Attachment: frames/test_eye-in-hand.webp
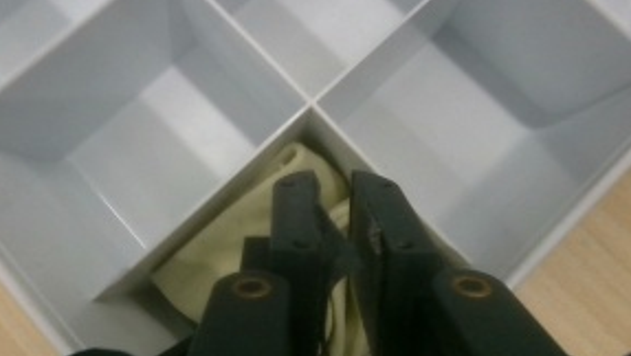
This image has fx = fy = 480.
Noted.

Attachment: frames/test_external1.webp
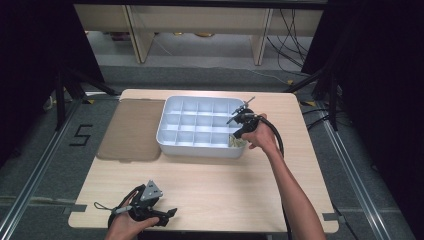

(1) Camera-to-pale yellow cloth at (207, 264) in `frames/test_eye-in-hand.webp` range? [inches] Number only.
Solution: 5.0
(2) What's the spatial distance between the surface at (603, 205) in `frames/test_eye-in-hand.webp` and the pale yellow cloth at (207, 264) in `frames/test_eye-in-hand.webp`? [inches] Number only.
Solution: 6.0
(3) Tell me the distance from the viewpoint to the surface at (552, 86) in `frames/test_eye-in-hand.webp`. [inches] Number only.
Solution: 6.8
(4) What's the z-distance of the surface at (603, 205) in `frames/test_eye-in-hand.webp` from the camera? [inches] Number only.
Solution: 7.4
